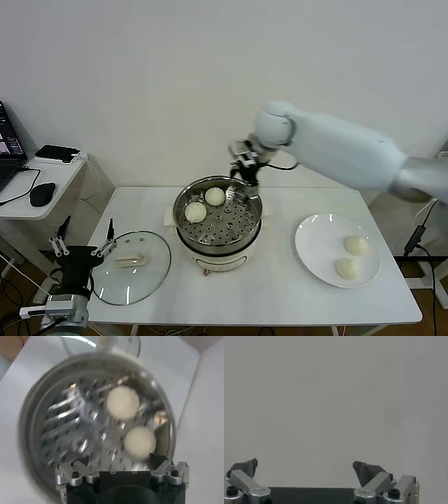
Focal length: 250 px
As the crow flies, the surface at (373, 351) to the surface at (302, 375) is 19.9 cm.
In this image, the depth of the surface at (358, 436) is roughly 68.4 cm.
The estimated depth of the surface at (373, 351) from the camera is 65.2 cm.
